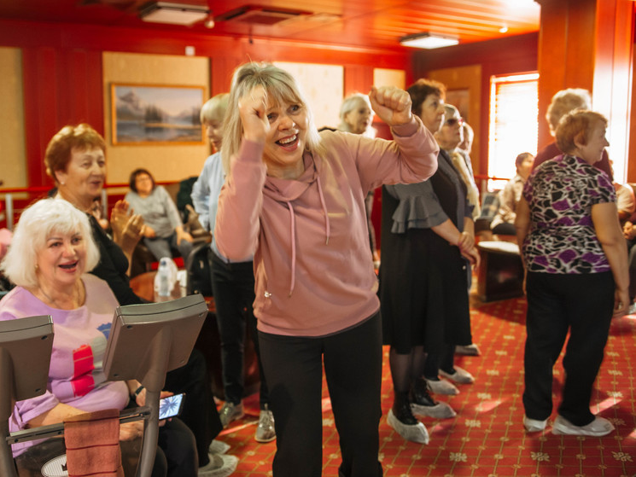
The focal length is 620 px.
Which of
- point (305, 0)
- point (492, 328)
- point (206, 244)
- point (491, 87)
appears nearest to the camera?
point (206, 244)

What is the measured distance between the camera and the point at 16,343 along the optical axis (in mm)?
1212

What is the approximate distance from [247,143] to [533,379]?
81.6 inches

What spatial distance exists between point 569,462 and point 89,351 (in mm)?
2013

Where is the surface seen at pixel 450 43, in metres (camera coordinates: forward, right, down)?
(8.00, 1.71, -2.53)

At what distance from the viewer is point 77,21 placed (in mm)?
6580

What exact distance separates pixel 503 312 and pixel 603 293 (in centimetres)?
250

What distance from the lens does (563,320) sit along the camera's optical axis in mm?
2815

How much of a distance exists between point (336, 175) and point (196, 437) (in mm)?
1344

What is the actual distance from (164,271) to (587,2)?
3.82 m

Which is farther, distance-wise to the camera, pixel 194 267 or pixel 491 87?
pixel 491 87

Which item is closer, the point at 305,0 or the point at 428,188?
the point at 428,188

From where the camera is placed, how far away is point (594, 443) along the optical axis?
2.82 m

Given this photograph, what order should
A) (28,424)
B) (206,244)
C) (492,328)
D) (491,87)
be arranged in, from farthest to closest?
(491,87) > (492,328) > (206,244) > (28,424)

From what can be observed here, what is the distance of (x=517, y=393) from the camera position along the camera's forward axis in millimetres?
3438

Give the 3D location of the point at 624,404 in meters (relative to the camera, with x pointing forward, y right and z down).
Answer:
(3.26, 1.61, 0.87)

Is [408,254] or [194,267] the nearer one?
[408,254]

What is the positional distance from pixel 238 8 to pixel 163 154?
2.28 meters

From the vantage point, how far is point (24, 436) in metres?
1.37

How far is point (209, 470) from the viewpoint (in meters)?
2.65

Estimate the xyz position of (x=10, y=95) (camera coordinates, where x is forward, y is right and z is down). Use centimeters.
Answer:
(653, -324, -151)

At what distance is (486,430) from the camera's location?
2983 millimetres

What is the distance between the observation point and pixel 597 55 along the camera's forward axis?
4771 mm
